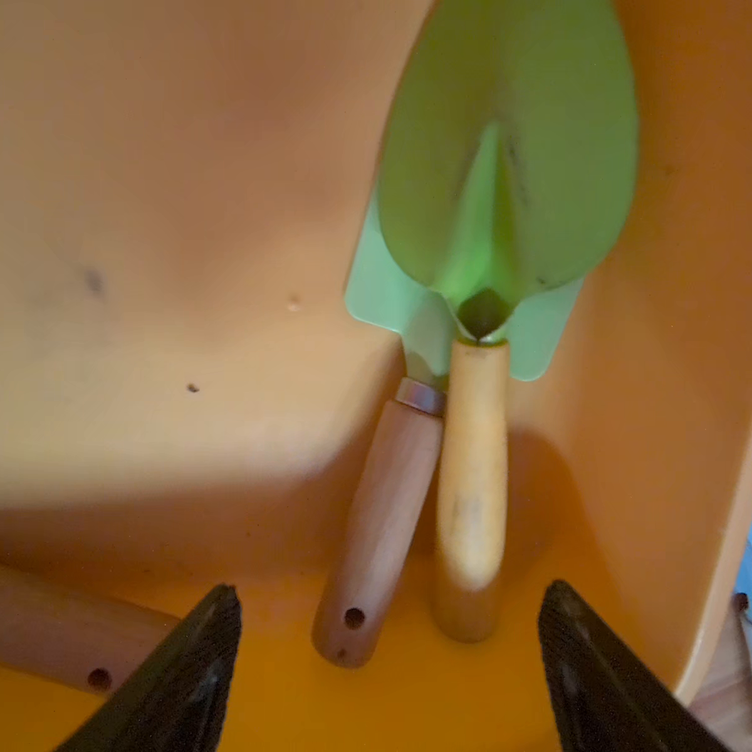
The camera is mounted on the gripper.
Which lies at a smaller distance from the gripper's fingertips, the shallow yellow-orange plastic storage box seen at <62, 181> or the yellow handle seen at <473, 468>?
the yellow handle
To reach the brown handle seen at <378, 520>, which way would the shallow yellow-orange plastic storage box seen at <62, 181> need to slide across the image, right or left?
right
Does the brown handle seen at <378, 520> need to move down or up in the image so that it reaches the shallow yellow-orange plastic storage box seen at <62, 181>?
up
